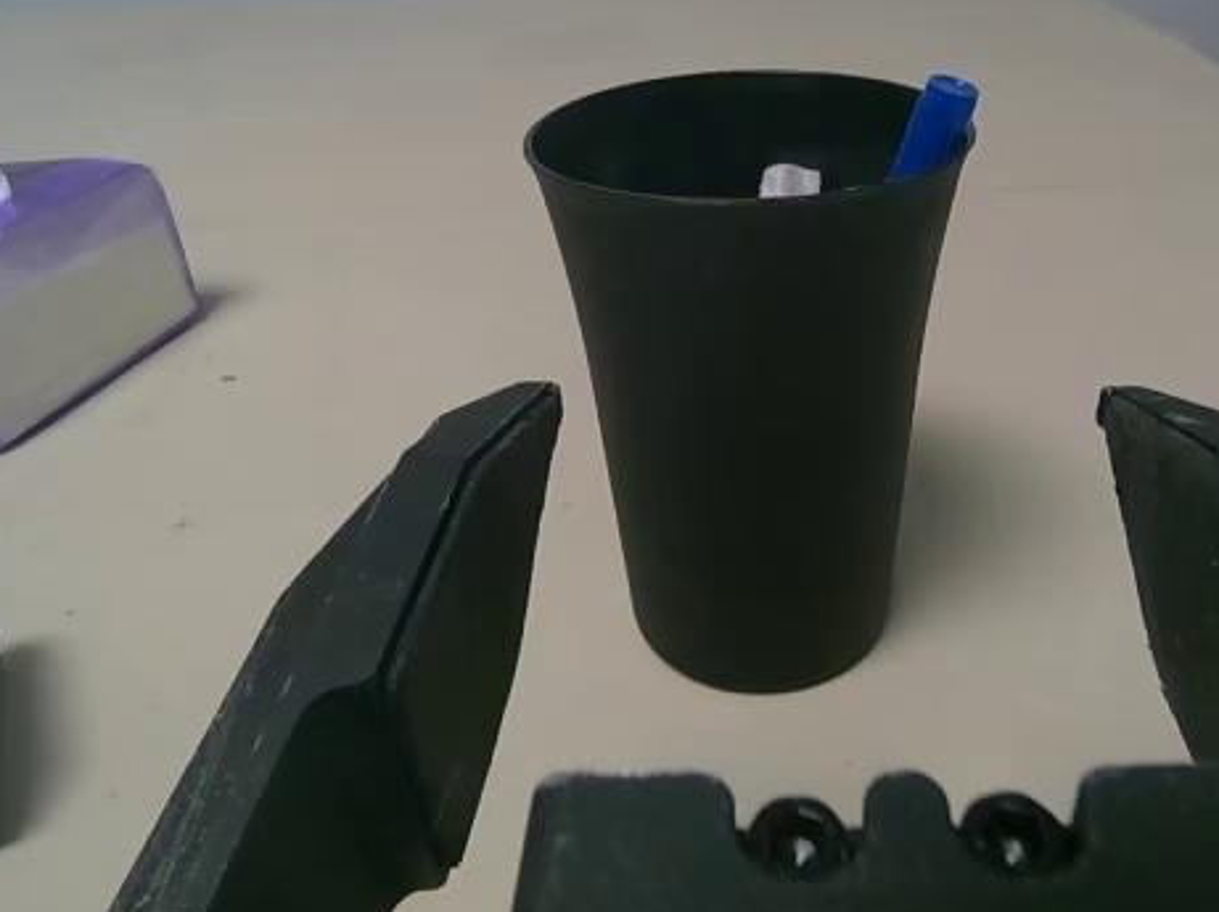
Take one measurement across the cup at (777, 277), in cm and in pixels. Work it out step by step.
Real span ≈ 13.1 cm
Opposite edges: (729, 73), (867, 652)
Span in the image = √((867 − 729)² + (652 − 73)²) = 595 px
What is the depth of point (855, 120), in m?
0.226
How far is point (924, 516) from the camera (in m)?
0.273
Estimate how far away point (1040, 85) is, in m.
0.656
